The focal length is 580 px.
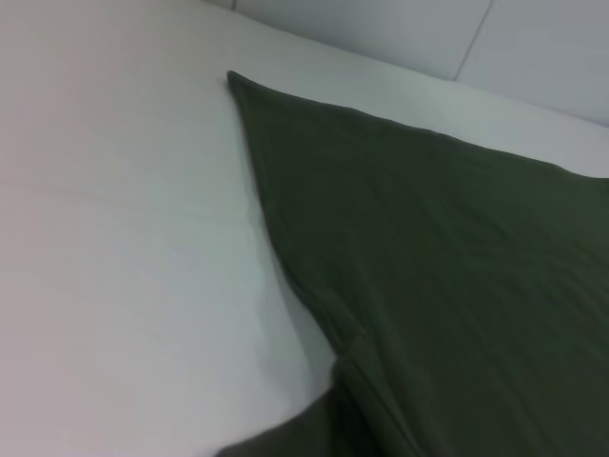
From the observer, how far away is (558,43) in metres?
0.985

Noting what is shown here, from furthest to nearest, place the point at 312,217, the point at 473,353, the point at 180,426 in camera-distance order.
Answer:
the point at 312,217 > the point at 473,353 > the point at 180,426

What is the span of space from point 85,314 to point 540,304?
302 mm

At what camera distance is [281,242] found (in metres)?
0.358

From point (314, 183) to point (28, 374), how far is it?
0.879ft

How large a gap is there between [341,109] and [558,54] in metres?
0.566

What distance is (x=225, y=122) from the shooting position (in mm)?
497

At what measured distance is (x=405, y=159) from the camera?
1.862 feet

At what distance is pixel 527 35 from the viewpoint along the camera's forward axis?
0.966 meters

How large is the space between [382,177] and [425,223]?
6.8 cm

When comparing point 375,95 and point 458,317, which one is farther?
point 375,95

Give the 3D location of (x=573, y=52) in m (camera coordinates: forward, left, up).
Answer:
(1.000, -0.470, 0.307)

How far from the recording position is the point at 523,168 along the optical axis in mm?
677

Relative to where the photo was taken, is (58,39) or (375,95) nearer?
(58,39)

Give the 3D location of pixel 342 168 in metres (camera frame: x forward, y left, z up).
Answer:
(0.489, -0.037, 0.053)

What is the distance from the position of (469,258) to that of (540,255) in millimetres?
84

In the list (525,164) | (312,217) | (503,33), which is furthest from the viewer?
(503,33)

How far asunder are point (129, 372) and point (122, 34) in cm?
45.4

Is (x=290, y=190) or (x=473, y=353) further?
(x=290, y=190)

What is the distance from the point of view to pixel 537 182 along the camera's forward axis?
0.647m

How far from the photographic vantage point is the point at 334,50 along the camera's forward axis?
86.8 cm

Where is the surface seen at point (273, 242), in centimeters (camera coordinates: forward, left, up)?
(35.7, 1.5, -0.6)

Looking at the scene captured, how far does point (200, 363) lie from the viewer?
255 mm
